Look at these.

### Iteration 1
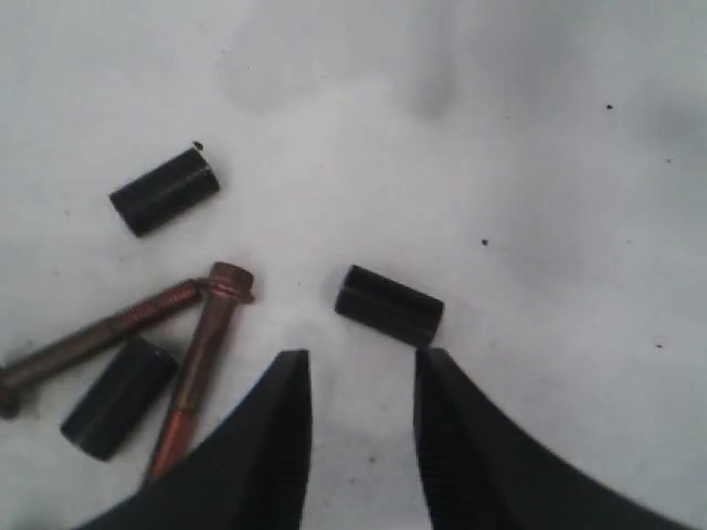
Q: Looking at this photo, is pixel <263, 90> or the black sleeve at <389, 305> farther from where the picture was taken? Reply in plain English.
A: Of the pair pixel <263, 90> and the black sleeve at <389, 305>, the one farther out is pixel <263, 90>.
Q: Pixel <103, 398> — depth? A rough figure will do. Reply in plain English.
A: The camera is separated from pixel <103, 398> by 16cm.
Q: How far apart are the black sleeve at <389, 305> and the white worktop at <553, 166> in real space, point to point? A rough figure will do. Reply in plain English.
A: The distance separating the black sleeve at <389, 305> and the white worktop at <553, 166> is roughly 9cm.
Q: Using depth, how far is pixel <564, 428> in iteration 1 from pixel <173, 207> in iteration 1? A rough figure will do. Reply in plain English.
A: Pixel <564, 428> in iteration 1 and pixel <173, 207> in iteration 1 are 15cm apart.

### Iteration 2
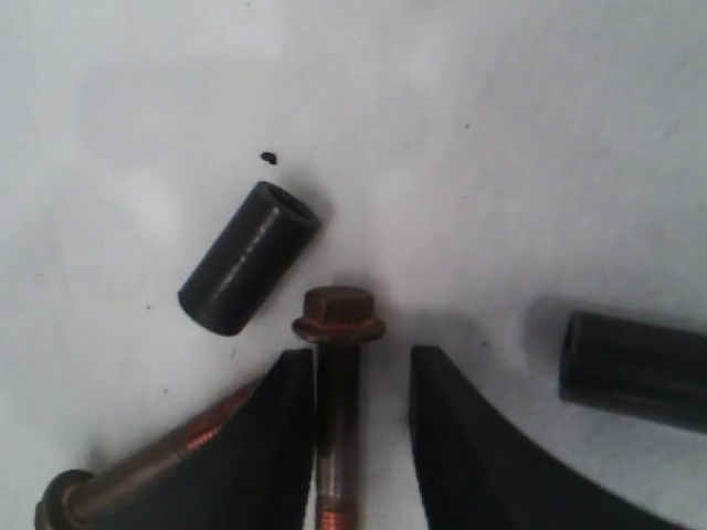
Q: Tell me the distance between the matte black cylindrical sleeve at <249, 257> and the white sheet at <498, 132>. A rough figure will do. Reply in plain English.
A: The matte black cylindrical sleeve at <249, 257> and the white sheet at <498, 132> sit about 6cm from each other.
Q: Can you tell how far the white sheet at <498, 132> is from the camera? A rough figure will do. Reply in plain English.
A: From the lens, the white sheet at <498, 132> is about 11cm away.

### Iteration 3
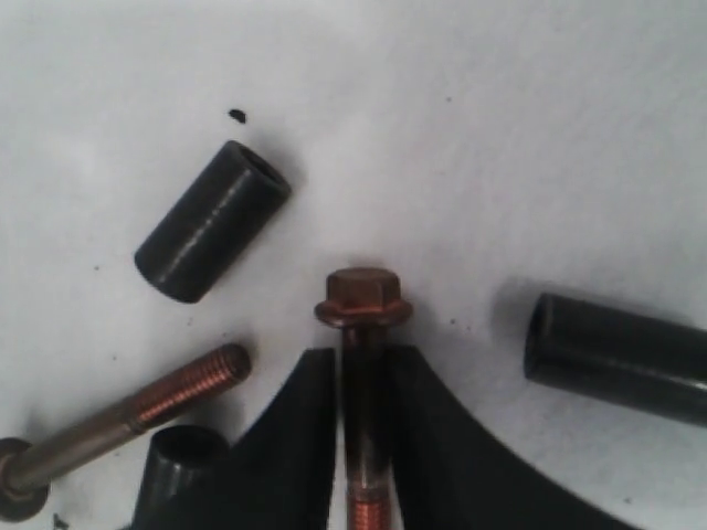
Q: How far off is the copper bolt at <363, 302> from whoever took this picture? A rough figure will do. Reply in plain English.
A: Measured from the camera, the copper bolt at <363, 302> is 10cm away.
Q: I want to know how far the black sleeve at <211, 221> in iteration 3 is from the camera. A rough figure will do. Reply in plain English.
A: The image puts the black sleeve at <211, 221> in iteration 3 at a depth of 11cm.
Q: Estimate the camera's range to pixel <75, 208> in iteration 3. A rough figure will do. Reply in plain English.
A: The camera is separated from pixel <75, 208> in iteration 3 by 13cm.
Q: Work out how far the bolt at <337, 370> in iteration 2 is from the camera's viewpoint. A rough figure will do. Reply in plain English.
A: The bolt at <337, 370> in iteration 2 lies at roughly 11cm from the camera.
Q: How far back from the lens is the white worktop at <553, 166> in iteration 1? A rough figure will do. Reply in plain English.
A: The camera is separated from the white worktop at <553, 166> in iteration 1 by 22cm.
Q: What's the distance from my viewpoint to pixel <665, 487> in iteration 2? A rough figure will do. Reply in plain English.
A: Seen from the camera, pixel <665, 487> in iteration 2 lies at a depth of 11cm.
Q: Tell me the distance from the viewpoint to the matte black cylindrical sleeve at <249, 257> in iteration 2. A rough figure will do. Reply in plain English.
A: The camera sees the matte black cylindrical sleeve at <249, 257> in iteration 2 at a depth of 11cm.
